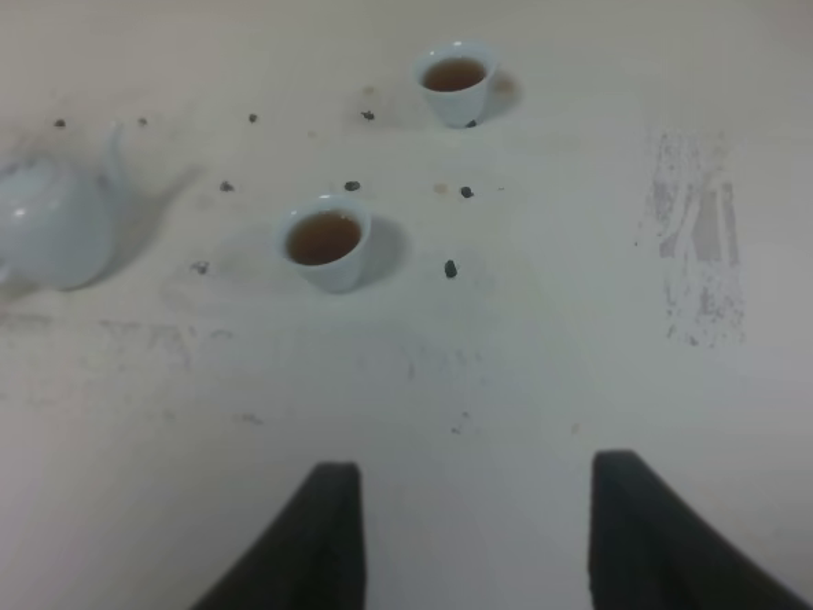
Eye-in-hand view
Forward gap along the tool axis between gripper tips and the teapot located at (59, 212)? roughly 14.3 in
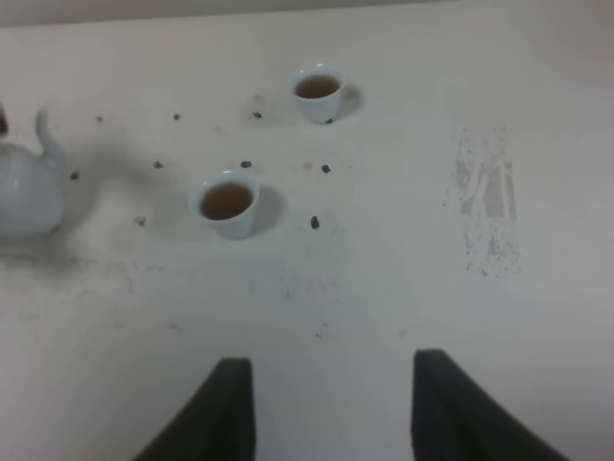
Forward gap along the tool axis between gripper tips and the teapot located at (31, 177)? roughly 14.1 in
